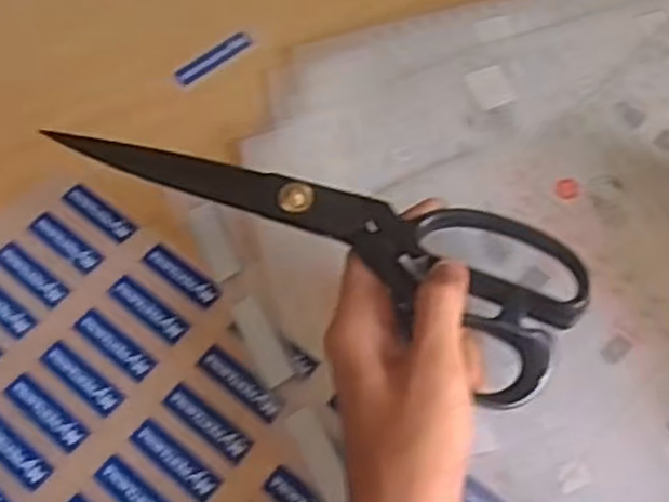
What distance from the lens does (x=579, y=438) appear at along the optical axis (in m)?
0.38

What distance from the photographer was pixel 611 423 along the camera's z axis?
37.7 cm

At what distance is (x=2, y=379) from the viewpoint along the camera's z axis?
44.7 cm

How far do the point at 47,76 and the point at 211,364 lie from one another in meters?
0.23

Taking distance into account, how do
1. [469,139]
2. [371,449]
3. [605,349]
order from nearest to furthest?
[371,449]
[605,349]
[469,139]

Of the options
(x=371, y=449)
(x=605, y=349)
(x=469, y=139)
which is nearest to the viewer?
(x=371, y=449)

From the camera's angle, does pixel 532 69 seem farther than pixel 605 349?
Yes

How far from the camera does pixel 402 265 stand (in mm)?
373

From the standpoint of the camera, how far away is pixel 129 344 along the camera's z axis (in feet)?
1.47

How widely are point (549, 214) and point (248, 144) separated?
173 mm

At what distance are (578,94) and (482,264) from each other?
0.12m

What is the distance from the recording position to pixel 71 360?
1.474 ft

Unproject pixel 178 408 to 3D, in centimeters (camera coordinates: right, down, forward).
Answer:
(-7.1, 7.3, 42.7)

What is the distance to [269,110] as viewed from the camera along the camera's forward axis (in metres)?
0.49

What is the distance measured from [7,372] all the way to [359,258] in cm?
19.0

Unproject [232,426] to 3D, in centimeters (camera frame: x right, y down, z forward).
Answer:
(-4.5, 8.0, 41.8)

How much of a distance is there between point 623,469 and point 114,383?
0.24m

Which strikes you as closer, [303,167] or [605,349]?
[605,349]

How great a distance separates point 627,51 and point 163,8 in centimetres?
30.2

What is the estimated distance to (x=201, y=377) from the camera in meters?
0.43

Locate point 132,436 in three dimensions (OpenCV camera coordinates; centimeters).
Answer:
(-9.1, 8.4, 42.6)

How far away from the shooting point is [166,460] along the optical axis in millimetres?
416
